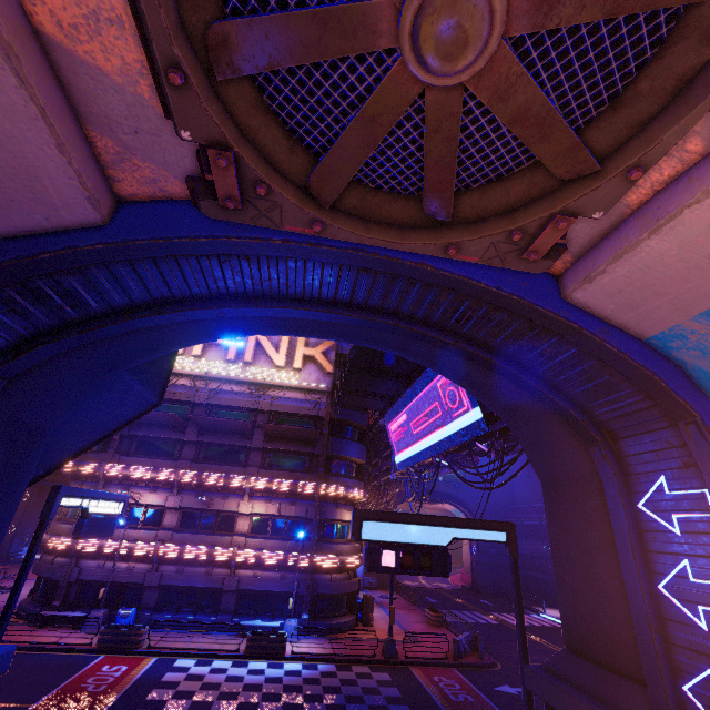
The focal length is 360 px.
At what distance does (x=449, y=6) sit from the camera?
288 centimetres

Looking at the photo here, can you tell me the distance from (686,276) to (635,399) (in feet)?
8.97

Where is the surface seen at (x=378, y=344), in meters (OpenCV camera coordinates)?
(0.73, -0.32, 10.93)

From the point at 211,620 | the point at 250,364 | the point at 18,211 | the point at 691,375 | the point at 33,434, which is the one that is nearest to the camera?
the point at 18,211

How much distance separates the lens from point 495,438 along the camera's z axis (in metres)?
14.8

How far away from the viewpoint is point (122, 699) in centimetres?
1426

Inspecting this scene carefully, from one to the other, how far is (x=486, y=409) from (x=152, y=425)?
2439 centimetres

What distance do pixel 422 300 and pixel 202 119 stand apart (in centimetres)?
509

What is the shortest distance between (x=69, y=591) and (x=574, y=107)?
3326 centimetres

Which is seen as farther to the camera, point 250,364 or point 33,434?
point 250,364

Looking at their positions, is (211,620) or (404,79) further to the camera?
(211,620)

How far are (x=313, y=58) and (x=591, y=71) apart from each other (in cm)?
296

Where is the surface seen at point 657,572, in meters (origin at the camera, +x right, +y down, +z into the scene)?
(5.69, 4.11, 6.69)

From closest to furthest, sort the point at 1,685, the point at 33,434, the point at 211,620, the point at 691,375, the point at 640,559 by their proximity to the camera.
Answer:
the point at 691,375 < the point at 640,559 < the point at 33,434 < the point at 1,685 < the point at 211,620

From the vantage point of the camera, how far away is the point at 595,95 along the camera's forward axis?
13.2 ft

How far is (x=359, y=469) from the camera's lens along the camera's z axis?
31.0m

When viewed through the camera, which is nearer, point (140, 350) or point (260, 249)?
point (260, 249)

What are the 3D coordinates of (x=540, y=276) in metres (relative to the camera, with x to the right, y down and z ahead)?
(3.51, -1.48, 6.71)

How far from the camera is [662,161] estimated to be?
4.72 metres

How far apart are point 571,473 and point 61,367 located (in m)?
12.6

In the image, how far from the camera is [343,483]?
28.0m

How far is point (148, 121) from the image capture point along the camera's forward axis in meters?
4.91

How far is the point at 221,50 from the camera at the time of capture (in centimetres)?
366
